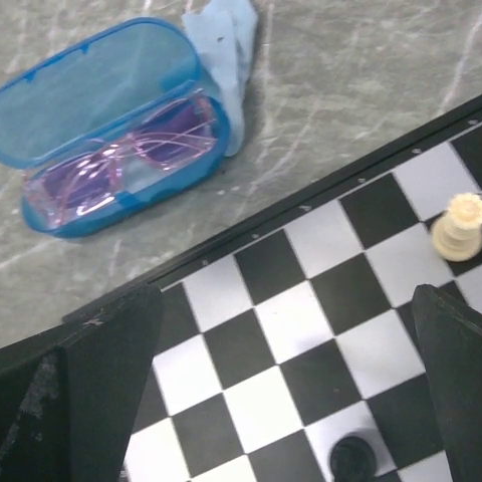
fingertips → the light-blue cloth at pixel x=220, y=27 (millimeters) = 245
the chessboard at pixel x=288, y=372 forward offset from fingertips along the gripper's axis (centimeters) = 1.7
